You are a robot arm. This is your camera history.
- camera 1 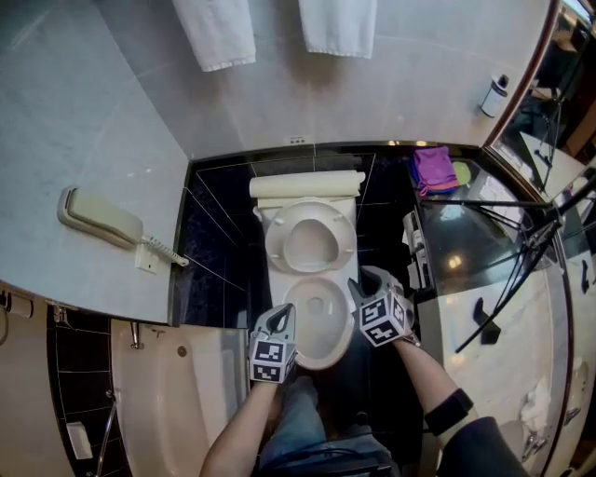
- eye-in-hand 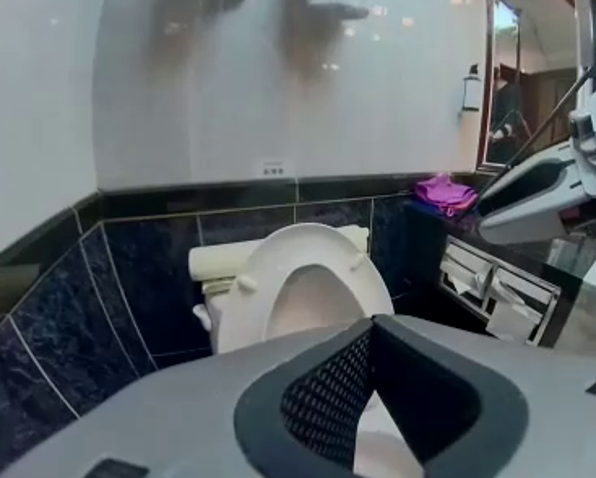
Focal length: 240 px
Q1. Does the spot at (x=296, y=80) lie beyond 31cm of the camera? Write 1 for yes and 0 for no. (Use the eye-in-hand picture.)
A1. 1

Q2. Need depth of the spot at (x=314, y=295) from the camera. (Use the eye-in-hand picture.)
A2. About 49.3cm

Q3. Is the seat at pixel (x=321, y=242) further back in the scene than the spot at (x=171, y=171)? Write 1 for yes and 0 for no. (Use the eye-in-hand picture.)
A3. 0

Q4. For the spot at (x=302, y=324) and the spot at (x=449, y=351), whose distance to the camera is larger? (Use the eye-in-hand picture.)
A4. The spot at (x=302, y=324)

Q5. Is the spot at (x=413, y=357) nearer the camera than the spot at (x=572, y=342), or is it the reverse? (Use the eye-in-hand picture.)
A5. The spot at (x=413, y=357)

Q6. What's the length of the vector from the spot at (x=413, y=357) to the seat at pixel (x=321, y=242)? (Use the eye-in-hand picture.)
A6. About 38.5cm

